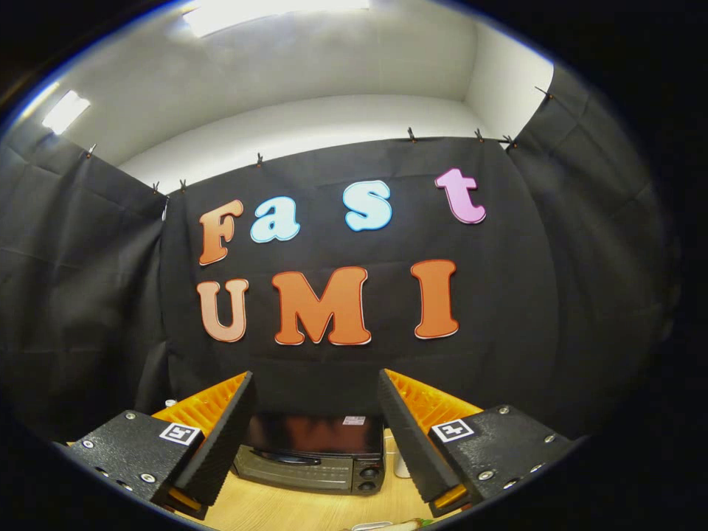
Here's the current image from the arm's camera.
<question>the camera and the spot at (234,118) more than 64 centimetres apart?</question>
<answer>yes</answer>
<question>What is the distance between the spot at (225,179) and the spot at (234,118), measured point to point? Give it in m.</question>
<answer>1.234 metres</answer>
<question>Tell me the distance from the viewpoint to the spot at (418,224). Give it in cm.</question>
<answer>82.4 centimetres</answer>
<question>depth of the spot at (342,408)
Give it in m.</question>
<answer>0.680 metres</answer>
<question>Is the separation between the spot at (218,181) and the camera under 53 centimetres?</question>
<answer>no</answer>
